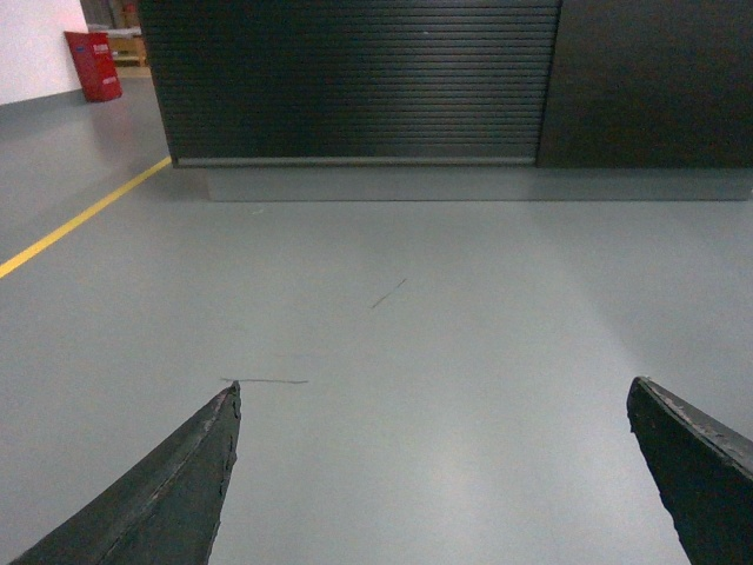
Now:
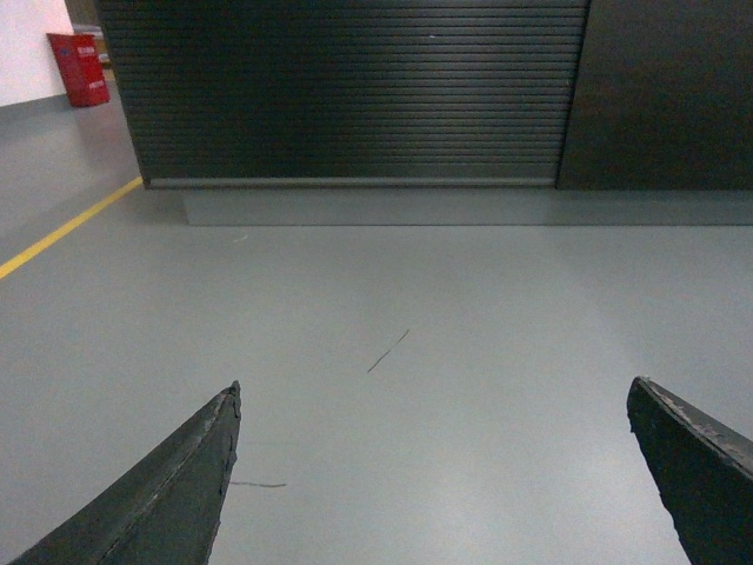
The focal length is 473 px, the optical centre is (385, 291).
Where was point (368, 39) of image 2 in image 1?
[370, 34]
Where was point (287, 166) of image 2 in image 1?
[299, 147]
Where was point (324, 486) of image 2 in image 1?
[338, 386]
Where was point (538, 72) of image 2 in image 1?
[518, 63]
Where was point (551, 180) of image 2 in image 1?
[531, 159]
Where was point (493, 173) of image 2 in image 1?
[480, 153]
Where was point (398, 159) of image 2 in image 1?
[396, 140]
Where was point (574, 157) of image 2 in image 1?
[551, 138]
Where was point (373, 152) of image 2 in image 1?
[374, 134]
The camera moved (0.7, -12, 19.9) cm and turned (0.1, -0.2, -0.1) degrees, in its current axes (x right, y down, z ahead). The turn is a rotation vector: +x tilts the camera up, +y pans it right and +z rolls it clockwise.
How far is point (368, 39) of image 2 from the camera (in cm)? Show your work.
In image 1: (370, 34)
Lens distortion: small
Without the rotation = (370, 34) rotated by (-0.1, 0.2, 0.1) degrees = (372, 35)
Shift in x = 372 - 368 = 4 px, too small to triangulate
Depth by eye ≈ 128.7 cm
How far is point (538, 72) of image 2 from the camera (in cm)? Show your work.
In image 1: (518, 63)
Lens distortion: small
Without the rotation = (518, 63) rotated by (-0.1, 0.2, 0.1) degrees = (520, 64)
Shift in x = 520 - 538 = -18 px
Pixels from centre = 520 - 385 = 135 px
Depth = (focal length × move right - pixels from centre × move ahead) / shift = (473 × 0.7 - 135 × 19.9) / (-18) = (331.1 - 2686.5) / (-18) = -2355.4 / (-18) = 130.9 cm
